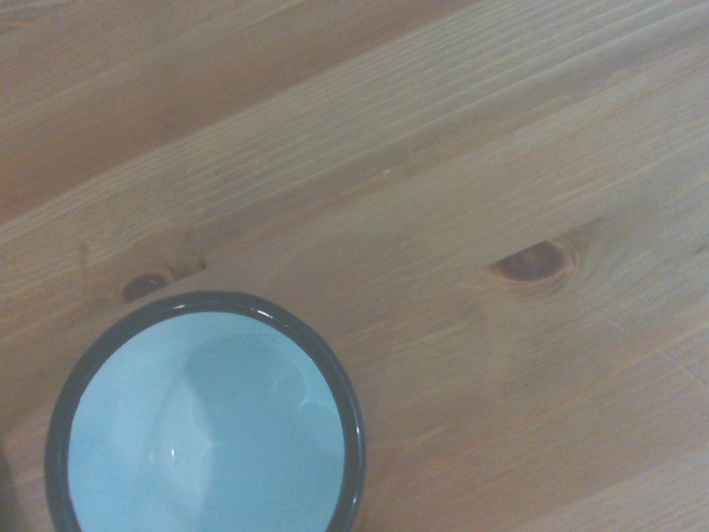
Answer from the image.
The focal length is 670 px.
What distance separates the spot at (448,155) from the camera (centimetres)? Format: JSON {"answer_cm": 28}
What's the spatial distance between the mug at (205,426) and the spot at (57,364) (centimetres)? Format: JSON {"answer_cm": 7}
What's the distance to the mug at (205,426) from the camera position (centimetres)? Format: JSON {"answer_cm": 26}
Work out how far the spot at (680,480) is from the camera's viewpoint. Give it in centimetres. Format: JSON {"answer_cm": 25}
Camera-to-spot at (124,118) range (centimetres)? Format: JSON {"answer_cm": 29}
